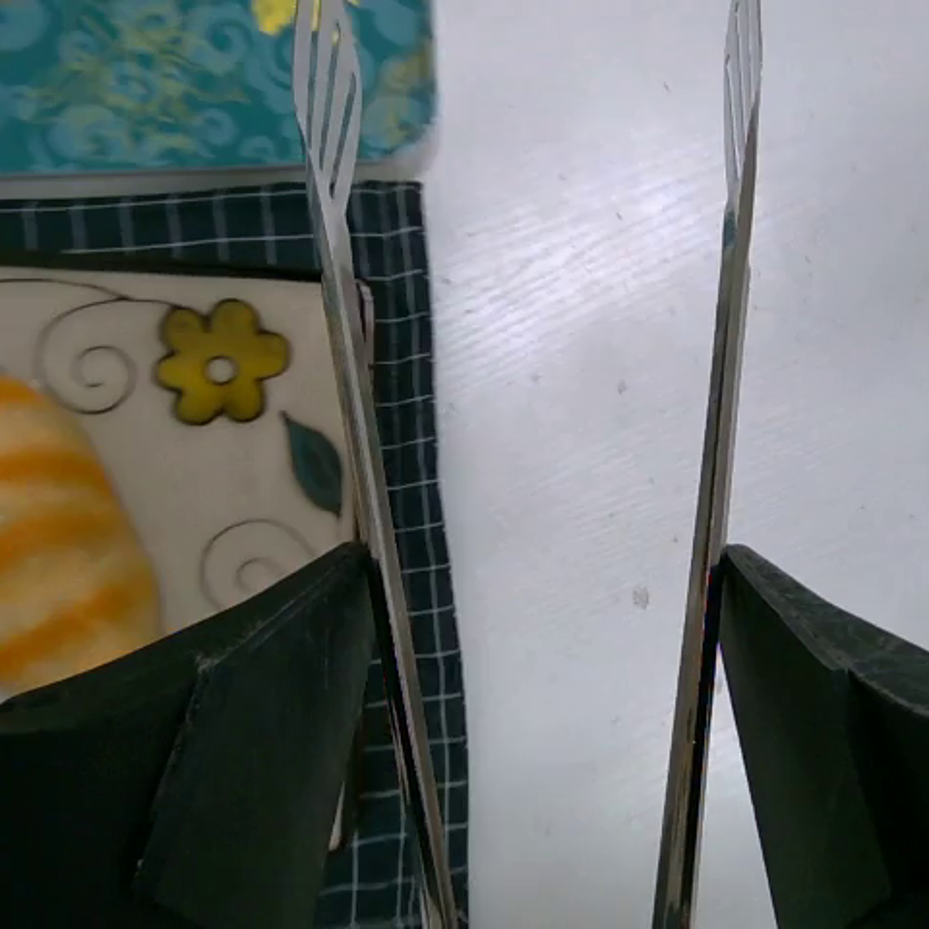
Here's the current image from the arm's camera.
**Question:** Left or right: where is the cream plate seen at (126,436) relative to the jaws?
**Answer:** Horizontally, the cream plate seen at (126,436) is offset from the gripper to the left.

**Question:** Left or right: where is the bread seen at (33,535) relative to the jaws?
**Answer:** Horizontally, the bread seen at (33,535) is offset from the gripper to the left.

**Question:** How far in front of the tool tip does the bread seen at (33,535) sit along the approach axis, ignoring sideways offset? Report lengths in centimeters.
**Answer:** Projected onto the approach axis, the distance from the fingertips to the bread seen at (33,535) comes to 5.4 cm.

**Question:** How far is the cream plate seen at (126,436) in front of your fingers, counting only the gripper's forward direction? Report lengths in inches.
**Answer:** The along-axis distance from the fingertips to the cream plate seen at (126,436) works out to 4.0 in.

